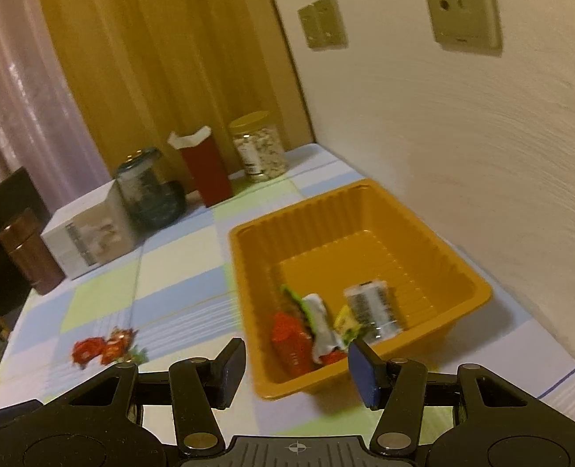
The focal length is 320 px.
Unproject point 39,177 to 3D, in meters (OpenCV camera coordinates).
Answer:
(-1.319, -0.335, 1.382)

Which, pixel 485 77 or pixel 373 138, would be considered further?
pixel 373 138

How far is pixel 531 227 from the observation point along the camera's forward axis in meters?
0.25

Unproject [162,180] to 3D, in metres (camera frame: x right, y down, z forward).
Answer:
(-0.276, -0.120, 0.690)

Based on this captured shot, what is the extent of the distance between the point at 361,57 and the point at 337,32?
70 mm

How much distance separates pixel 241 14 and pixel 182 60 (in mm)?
173

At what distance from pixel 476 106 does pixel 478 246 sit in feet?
0.54

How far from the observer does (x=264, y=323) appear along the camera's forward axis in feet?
1.04

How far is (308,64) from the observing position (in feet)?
2.15

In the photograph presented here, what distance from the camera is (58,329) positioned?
1.671 ft

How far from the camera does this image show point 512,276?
0.29m

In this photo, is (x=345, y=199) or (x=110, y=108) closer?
(x=345, y=199)

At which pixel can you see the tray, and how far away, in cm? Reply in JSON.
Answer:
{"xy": [249, 279], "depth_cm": 36.8}

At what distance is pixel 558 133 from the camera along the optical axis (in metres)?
0.18

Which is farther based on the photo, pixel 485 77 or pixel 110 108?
pixel 110 108

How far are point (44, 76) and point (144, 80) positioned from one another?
1103 millimetres

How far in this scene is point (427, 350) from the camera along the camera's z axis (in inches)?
11.22

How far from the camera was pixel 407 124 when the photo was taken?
15.80 inches
